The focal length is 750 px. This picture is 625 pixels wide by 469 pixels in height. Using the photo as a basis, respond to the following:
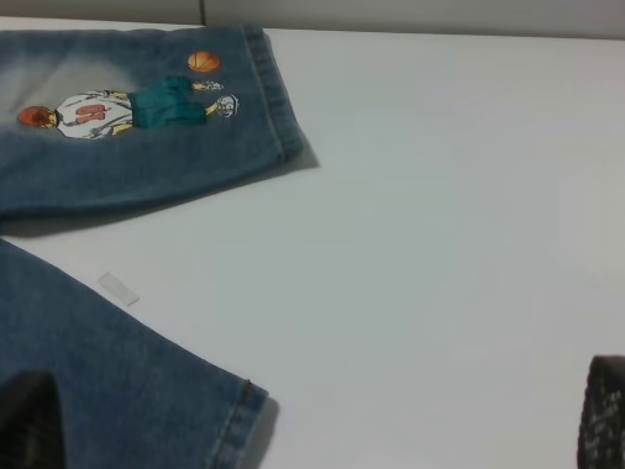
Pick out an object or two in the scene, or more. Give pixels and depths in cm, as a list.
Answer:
- small white tag (119, 286): 47.9 cm

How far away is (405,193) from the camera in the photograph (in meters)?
0.55

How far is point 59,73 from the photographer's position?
623 mm

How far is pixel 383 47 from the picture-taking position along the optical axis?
676 millimetres

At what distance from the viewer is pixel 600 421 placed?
0.344 feet

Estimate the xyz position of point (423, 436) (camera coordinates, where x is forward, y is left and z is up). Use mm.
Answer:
(420, -61, -112)

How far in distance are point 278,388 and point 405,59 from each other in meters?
0.35

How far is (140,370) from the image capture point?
17.17 inches

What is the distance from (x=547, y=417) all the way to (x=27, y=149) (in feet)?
1.31

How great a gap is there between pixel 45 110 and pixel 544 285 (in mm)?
394

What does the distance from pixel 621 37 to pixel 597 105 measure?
0.374 feet

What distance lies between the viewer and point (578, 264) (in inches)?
20.07

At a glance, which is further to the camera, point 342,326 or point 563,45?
point 563,45

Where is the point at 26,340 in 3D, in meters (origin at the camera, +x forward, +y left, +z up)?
(0.443, 0.168, -0.062)

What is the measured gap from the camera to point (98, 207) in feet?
1.70

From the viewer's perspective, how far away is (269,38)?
676 mm

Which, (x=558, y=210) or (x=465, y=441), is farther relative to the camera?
(x=558, y=210)

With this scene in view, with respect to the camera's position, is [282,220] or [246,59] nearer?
[282,220]
